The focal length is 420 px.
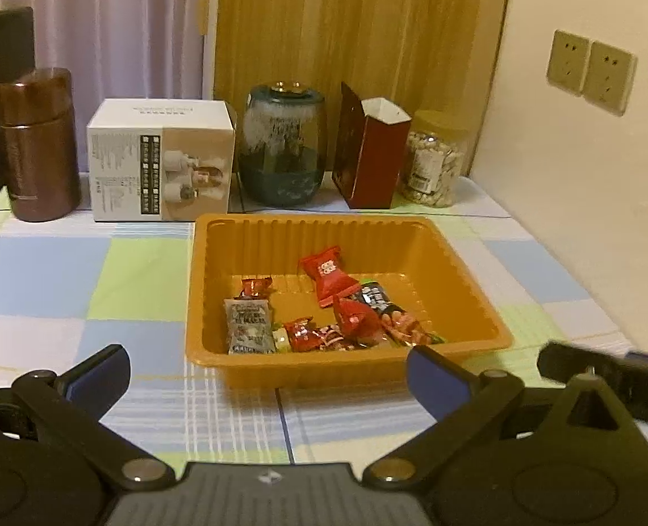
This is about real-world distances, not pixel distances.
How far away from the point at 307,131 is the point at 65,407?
20.81 inches

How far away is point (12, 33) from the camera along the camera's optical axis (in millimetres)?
587

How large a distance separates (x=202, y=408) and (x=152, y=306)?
0.14m

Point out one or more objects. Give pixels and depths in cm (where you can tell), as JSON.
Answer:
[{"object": "brown flask", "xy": [39, 150], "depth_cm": 43.3}, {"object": "dark packet", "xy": [380, 299]}, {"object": "white box", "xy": [161, 161], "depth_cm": 48.3}, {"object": "teal glass jar", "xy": [283, 144]}, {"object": "orange plastic tray", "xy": [469, 287], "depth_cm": 40.4}, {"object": "dark red carton", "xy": [371, 153], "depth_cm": 58.4}]

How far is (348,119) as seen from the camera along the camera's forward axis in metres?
0.61

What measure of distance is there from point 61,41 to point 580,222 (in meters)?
1.53

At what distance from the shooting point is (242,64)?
0.59 m

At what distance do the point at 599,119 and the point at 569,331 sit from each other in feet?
1.00

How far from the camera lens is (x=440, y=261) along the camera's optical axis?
45.5 centimetres

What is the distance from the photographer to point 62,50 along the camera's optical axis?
43.57 inches

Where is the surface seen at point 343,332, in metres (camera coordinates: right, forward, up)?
(0.018, 0.378, -0.062)

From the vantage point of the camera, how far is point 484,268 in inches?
21.97

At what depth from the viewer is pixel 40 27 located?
1.03 m

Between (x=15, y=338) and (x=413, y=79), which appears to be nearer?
(x=15, y=338)

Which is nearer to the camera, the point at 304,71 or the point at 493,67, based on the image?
the point at 304,71

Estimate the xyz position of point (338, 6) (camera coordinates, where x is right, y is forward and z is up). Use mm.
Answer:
(33, 571, 394)

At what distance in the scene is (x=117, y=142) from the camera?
0.45 metres

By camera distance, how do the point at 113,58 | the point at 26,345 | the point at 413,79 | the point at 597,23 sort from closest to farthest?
the point at 26,345
the point at 597,23
the point at 413,79
the point at 113,58
